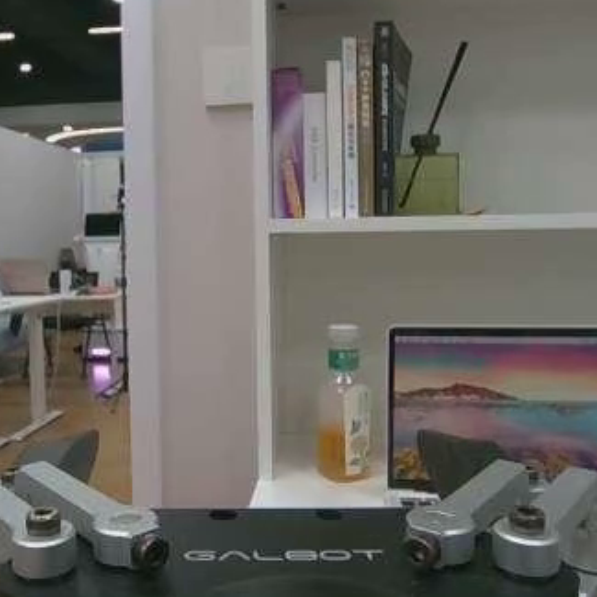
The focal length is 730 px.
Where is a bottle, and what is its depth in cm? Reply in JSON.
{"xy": [344, 403], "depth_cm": 92.9}
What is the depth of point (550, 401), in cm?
83.4
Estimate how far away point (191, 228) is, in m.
1.20
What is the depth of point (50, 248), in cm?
678.0
